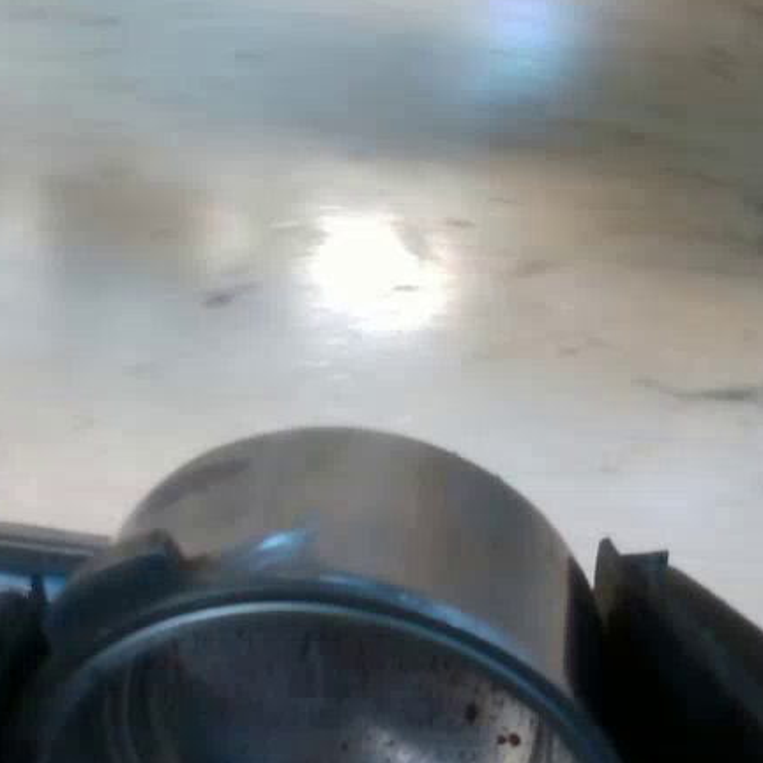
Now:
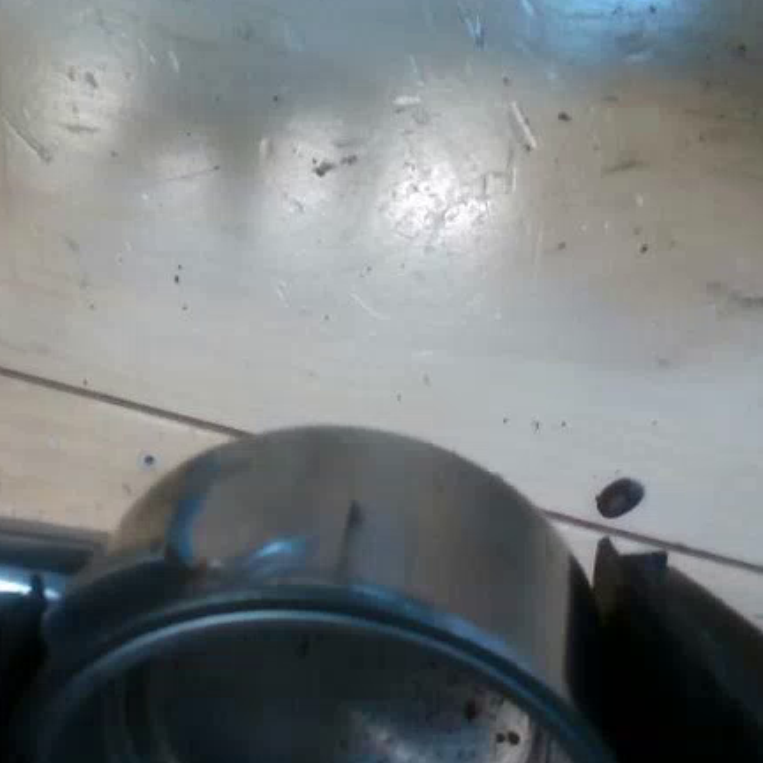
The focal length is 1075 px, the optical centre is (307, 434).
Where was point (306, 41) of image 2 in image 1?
[184, 172]
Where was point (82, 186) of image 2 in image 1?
out of view
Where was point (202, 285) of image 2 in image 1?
[110, 432]
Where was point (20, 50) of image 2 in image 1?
out of view
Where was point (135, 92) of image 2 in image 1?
[14, 241]
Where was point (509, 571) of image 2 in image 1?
on the gripper
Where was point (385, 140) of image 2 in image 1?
[281, 265]
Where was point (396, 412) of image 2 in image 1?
hidden
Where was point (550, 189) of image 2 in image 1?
[460, 299]
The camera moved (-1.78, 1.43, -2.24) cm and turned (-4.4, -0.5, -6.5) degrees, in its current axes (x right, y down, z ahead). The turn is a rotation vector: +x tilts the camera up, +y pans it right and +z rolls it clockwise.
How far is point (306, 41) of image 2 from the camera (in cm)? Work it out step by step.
Match in image 1: (184, 172)
Lens distortion: small
Corrected for the turn = (184, 172) rotated by (4.4, 0.5, 6.5) degrees = (227, 71)
Disparity in x = 227 − 306 = -79 px
Pixels from centre = 227 − 307 = -80 px
Depth = (focal length × move right − pixels from centre × move ahead) / disparity = (1075 × (-1.78) − (-80) × (-2.24)) / (-79) = (-1913.5 − 179.2) / (-79) = -2092.7 / (-79) = 26.5 cm
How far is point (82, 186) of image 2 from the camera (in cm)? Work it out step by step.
Match in image 1: out of view, so can't triangulate
Depth ≈ 30.4 cm
